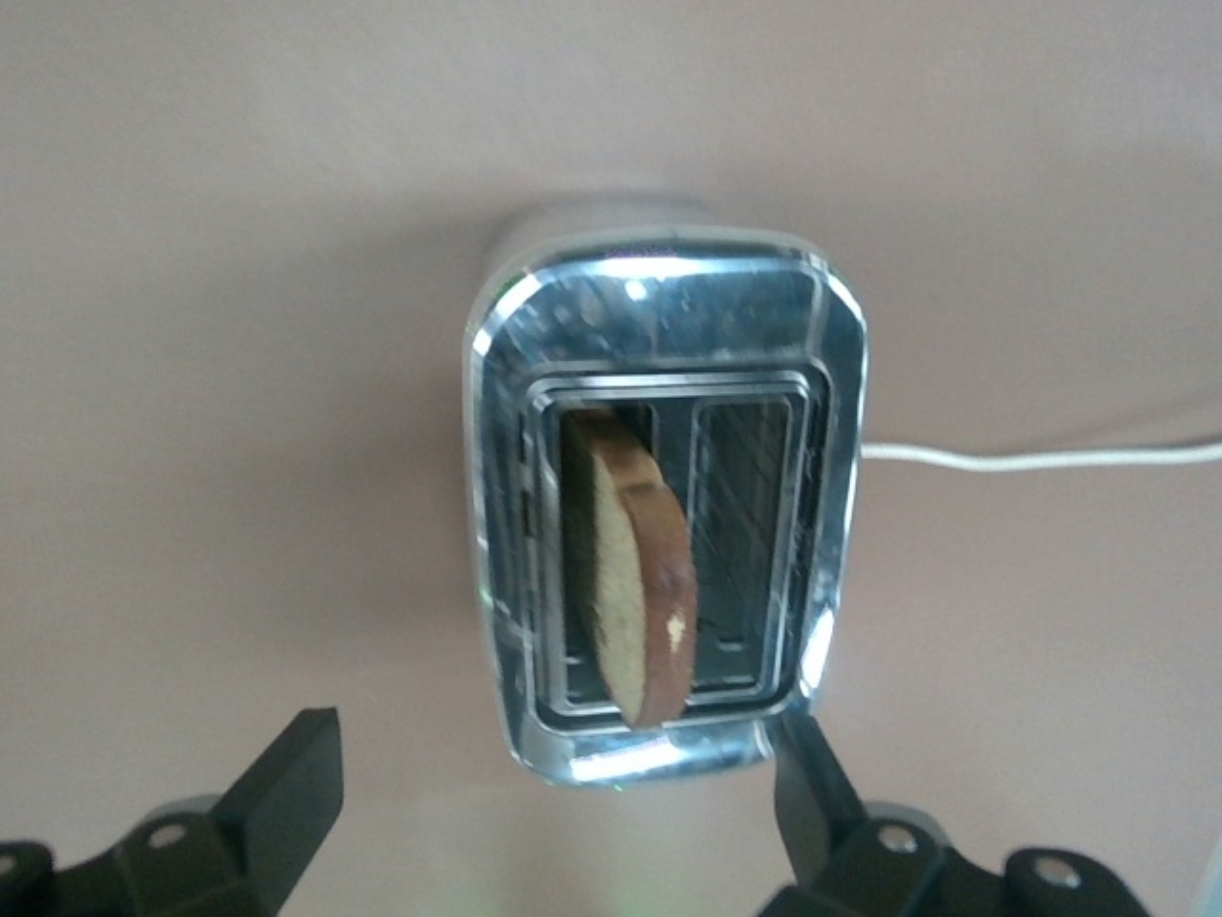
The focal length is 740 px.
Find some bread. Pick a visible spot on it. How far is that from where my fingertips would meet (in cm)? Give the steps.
Where the fingertips would meet: at (567, 730), depth ~ 16.4 cm
Bread: at (631, 572), depth ~ 25.8 cm
Ahead = object depth - fingertip depth = 25.8 - 16.4 = 9.4 cm
Right of the fingertips ~ 1.6 cm
Down from the fingertips ~ -2.1 cm
Distance = sqrt(ahead**2 + right**2 + down**2) = sqrt(9.4**2 + 1.6**2 + (-2.1)**2) = 9.8 cm
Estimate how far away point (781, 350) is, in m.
0.264
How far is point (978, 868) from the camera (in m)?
0.107
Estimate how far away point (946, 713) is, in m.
0.596
